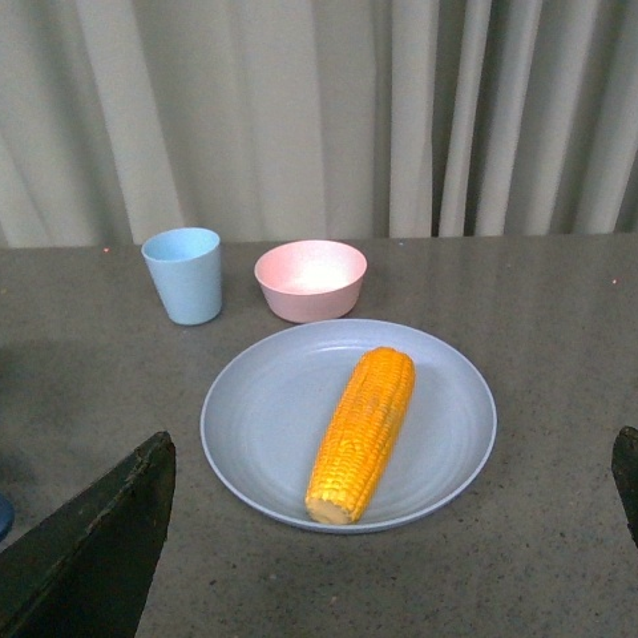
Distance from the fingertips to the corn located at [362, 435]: 25.8 centimetres.
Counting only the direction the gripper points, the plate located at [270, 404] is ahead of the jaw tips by 26.9 centimetres.
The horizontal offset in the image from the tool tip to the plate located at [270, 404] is 7.3 centimetres left.
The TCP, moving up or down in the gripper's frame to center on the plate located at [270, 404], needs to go 20.6 centimetres down.
